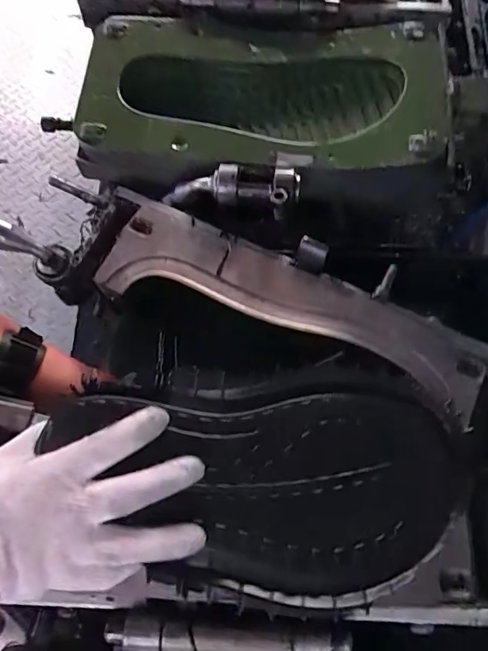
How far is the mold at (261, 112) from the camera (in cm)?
46.5
